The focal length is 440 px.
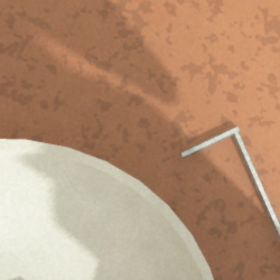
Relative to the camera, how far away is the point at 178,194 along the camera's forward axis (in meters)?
0.185

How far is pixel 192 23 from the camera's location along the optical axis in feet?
0.605

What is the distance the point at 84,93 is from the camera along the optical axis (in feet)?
0.601

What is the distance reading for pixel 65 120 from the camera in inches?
7.20
